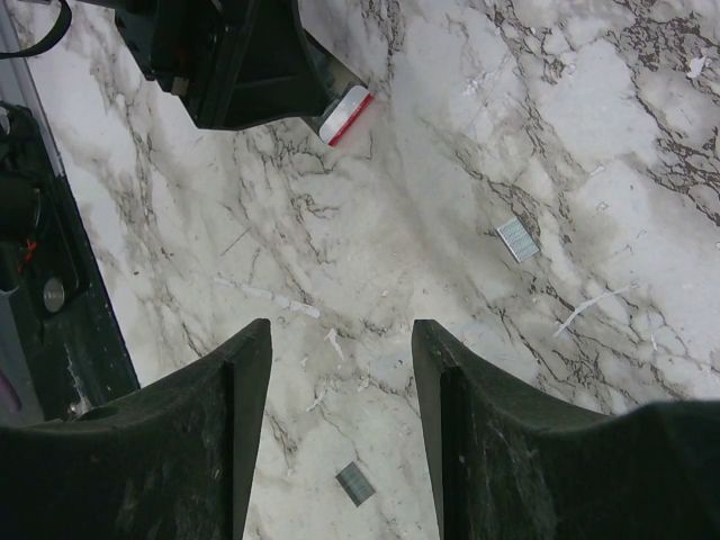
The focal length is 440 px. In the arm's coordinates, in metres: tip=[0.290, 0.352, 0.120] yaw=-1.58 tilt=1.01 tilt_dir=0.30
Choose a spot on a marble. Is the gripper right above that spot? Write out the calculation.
Marble: pixel (566, 117)
Where the gripper would land: (429, 315)
Error right in the picture ~ 0.072 m
Error up in the picture ~ 0.098 m
Picture right, in the arm's axes = (cos(yaw), sin(yaw)) = (cos(-1.58), sin(-1.58)) = (-0.009, -1.000)
Picture up, in the arm's axes = (-sin(yaw), cos(yaw)) = (1.000, -0.009)
Move = error right * picture right + error up * picture up = 0.072 * (-0.009, -1.000) + 0.098 * (1.000, -0.009) = (0.097, -0.073) m
Goal = tip + move = (0.290, 0.352) + (0.097, -0.073) = (0.387, 0.279) m
Distance to move = sqrt(0.097**2 + (-0.073)**2) = 0.121 m
Lined up (within 0.02 m)? 0.121 >= 0.02, so no
